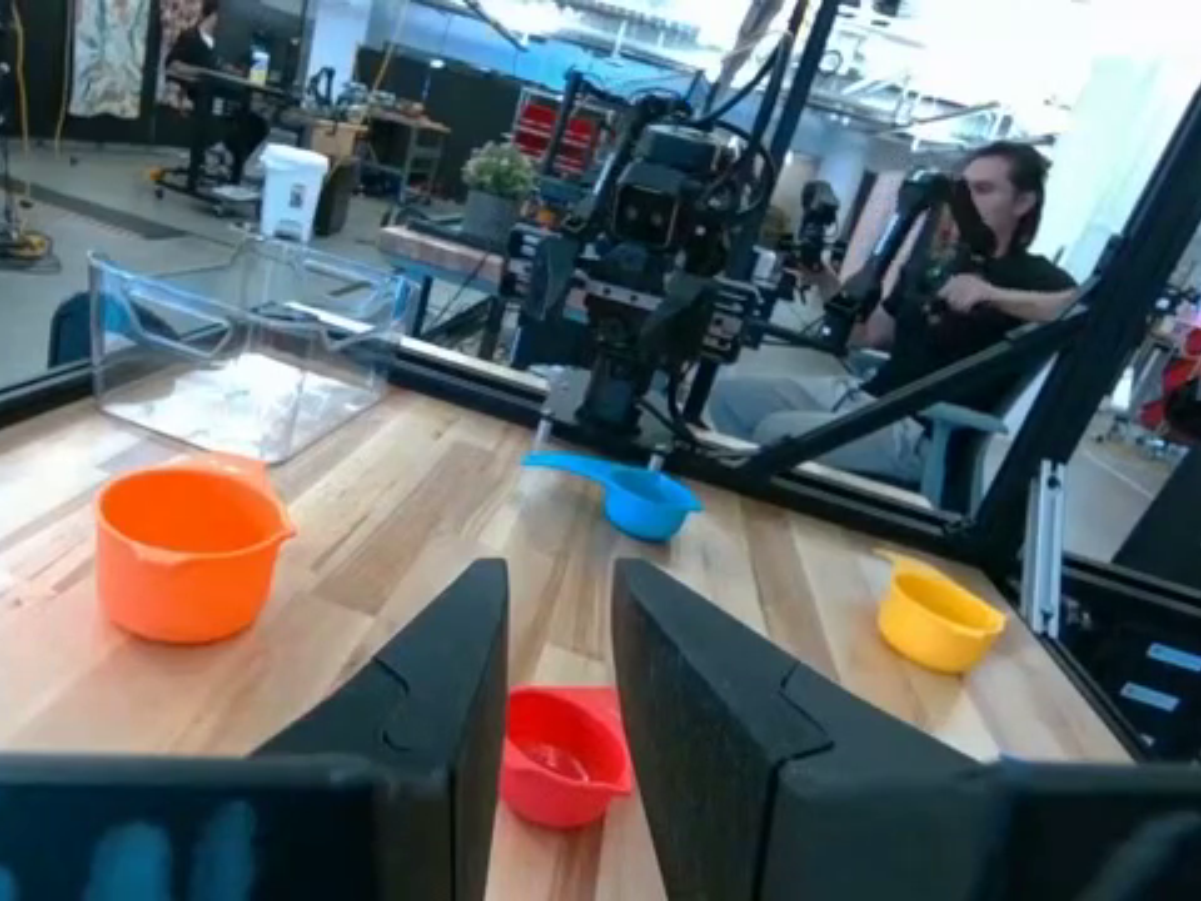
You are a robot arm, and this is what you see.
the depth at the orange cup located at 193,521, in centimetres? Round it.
41 centimetres
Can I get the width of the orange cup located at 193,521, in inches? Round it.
3 inches
